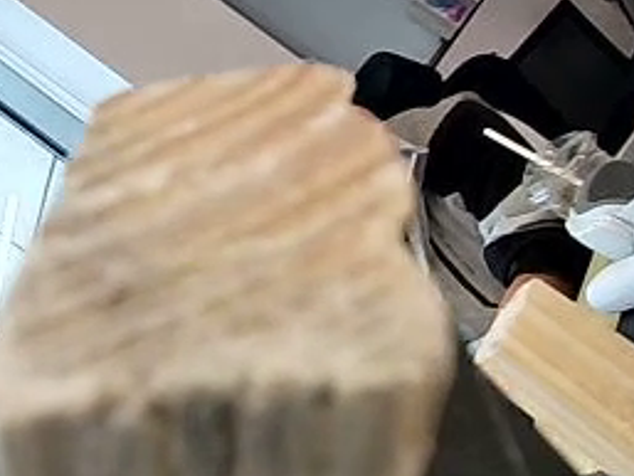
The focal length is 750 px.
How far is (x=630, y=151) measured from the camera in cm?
80.4

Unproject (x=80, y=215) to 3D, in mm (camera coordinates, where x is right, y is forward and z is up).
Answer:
(-23, 72, 2)

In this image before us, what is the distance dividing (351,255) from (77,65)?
182.4cm

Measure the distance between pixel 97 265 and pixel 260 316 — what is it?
0.02 metres

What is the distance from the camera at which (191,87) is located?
0.292ft

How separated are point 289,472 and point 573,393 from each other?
0.614 ft

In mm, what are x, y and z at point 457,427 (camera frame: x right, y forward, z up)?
(13, 73, -18)

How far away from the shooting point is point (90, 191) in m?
0.07

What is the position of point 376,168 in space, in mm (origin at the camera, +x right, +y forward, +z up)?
(6, 80, 7)

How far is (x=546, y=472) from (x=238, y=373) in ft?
0.10

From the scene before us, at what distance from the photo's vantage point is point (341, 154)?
0.264 ft

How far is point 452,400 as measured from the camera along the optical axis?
0.248 ft

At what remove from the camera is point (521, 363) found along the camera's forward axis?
23.3 centimetres

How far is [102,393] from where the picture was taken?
5.6cm

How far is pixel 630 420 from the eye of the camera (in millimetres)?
229

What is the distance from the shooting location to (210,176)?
0.08 m

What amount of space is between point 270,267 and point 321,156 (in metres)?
0.02

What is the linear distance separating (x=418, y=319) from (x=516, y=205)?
1.02 m
